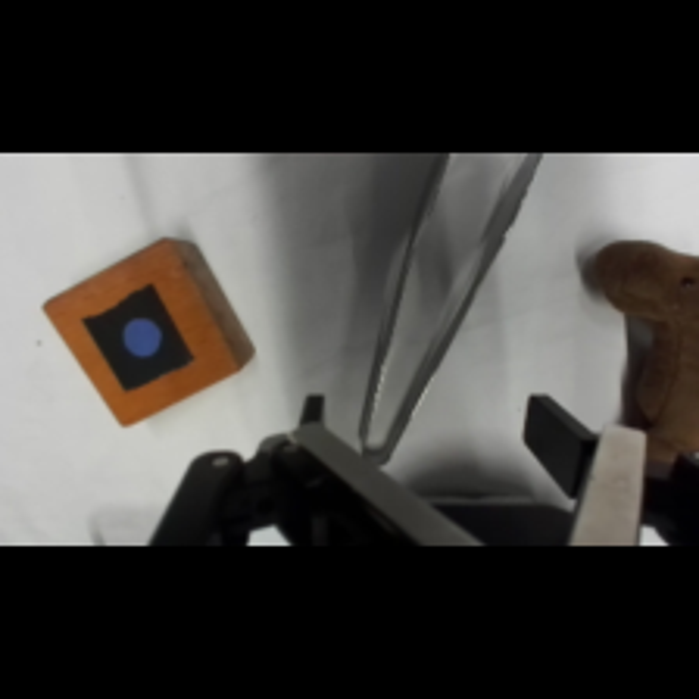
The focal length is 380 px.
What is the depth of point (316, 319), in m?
0.27
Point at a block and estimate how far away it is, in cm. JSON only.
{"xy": [157, 329], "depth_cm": 23.1}
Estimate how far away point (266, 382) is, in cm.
27.9
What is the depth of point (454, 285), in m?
0.27
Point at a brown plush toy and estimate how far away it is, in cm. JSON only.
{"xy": [656, 285], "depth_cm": 22.3}
